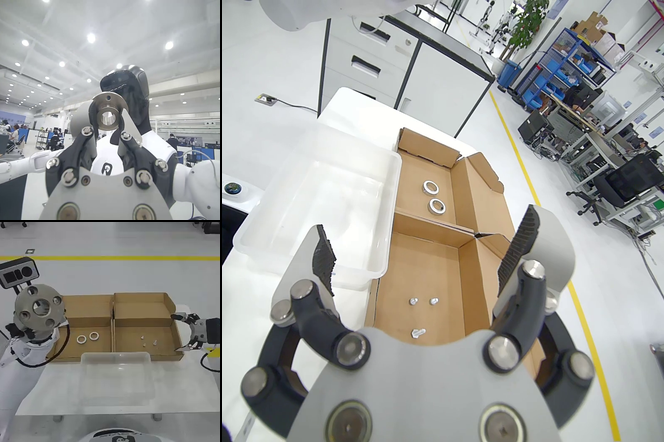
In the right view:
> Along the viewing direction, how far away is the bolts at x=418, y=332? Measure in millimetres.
Around 364 millimetres
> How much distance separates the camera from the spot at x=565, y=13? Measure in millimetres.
Around 4309 millimetres
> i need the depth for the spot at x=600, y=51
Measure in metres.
Around 4.265 metres
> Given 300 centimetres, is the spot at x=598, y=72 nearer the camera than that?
Nope
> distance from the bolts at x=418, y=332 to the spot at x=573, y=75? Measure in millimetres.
Around 6631 millimetres
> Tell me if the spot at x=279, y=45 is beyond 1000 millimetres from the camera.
Yep
